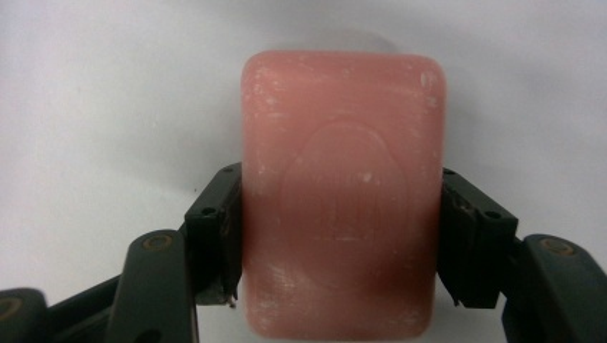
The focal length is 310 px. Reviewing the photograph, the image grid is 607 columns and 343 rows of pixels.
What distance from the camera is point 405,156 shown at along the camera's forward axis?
68 millimetres

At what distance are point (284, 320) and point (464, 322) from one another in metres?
0.078

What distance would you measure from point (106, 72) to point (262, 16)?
0.054 meters

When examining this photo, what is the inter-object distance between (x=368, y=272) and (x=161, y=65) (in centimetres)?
9.0

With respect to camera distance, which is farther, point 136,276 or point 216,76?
point 216,76

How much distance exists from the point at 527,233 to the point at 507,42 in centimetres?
6.8

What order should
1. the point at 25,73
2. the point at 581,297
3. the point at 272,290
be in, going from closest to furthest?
the point at 581,297 → the point at 272,290 → the point at 25,73

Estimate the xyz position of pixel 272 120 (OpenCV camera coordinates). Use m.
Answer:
(-0.006, -0.011, 0.067)

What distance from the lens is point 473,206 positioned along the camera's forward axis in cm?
6.7

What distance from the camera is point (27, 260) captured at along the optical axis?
10.9 cm

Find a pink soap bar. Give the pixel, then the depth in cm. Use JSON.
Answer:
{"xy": [342, 193], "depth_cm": 6.7}

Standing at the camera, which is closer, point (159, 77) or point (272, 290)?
point (272, 290)

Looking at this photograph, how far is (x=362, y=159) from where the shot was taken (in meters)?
0.067

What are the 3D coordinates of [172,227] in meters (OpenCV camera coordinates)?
(-0.046, 0.020, 0.109)

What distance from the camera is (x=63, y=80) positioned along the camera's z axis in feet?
0.332

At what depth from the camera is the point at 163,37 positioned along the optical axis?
10.0cm

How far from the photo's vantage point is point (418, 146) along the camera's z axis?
68 mm

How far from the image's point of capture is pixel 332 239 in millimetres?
69
